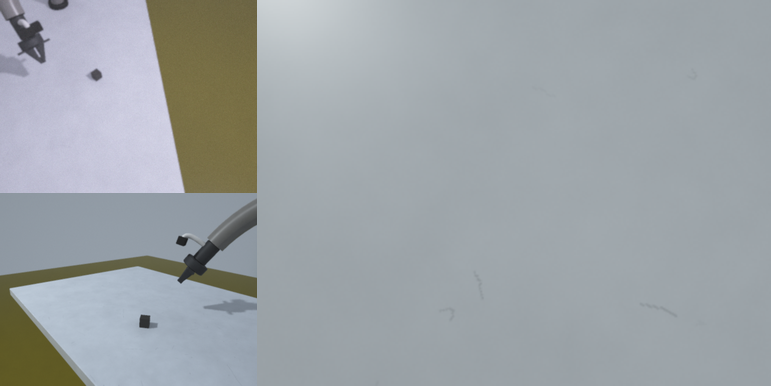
The distance between the lens and the surface at (x=398, y=3) is 24.0 cm.
The distance between the lens and the surface at (x=322, y=196) is 22.4 cm.
The distance between the lens and the surface at (x=324, y=15) is 24.2 cm.
The distance between the lens and the surface at (x=529, y=268) is 21.2 cm.
The distance between the lens and the surface at (x=736, y=119) is 21.9 cm.
The distance between the lens and the surface at (x=290, y=100) is 23.4 cm.
